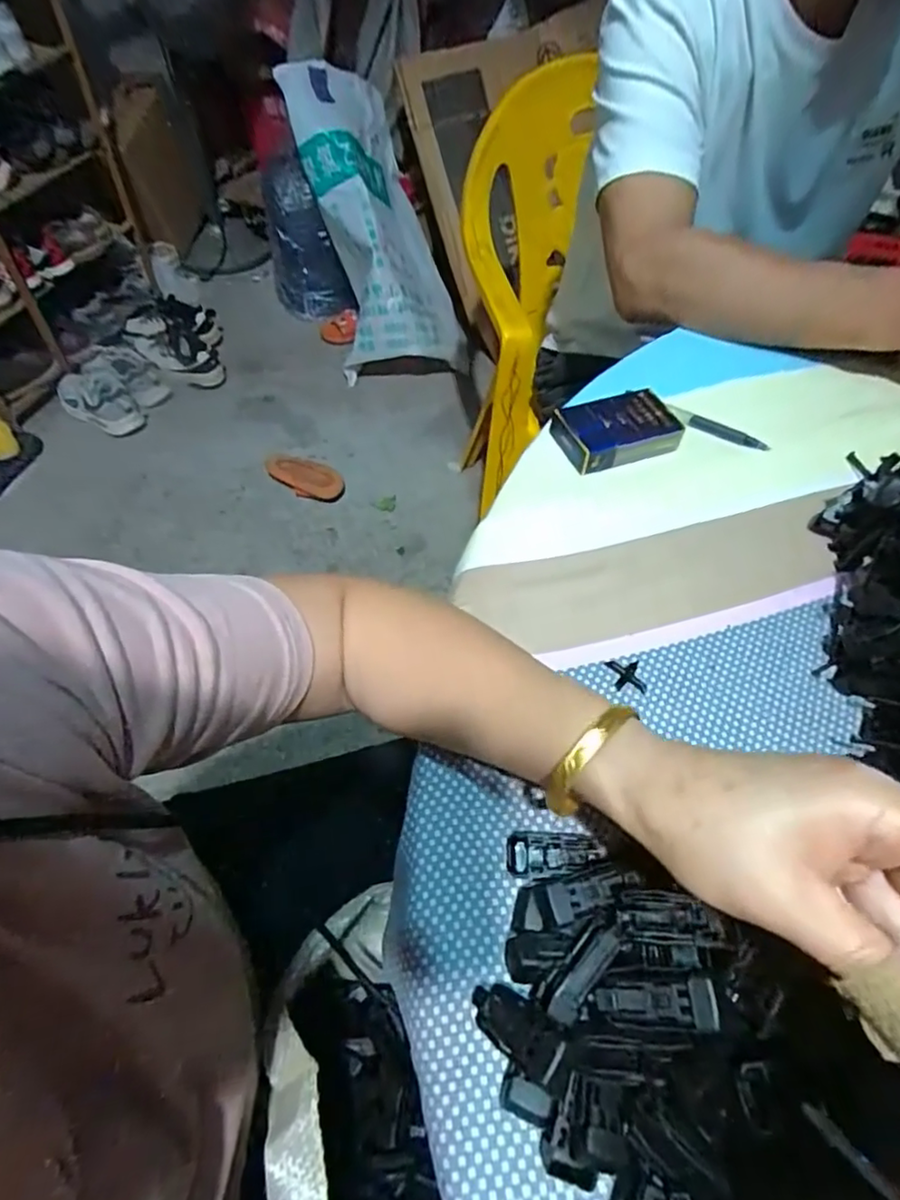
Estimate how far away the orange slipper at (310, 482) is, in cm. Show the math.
Edges: (266, 468), (345, 486)
Actual size parallel to the image plane ≈ 20.1 cm
Size in pixels = √((345 - 266)² + (486 - 468)²) = 81 px
Focal length ≈ 600 px
Depth = focal length × actual size / size in pixels = 600 × 20.1 / 81 = 148.9 cm
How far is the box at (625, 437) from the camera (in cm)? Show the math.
Edges: (558, 446), (676, 416)
Actual size parallel to the image plane ≈ 9.6 cm
Size in pixels = √((676 - 558)² + (446 - 416)²) = 122 px
Depth = focal length × actual size / size in pixels = 600 × 9.6 / 122 = 47.2 cm
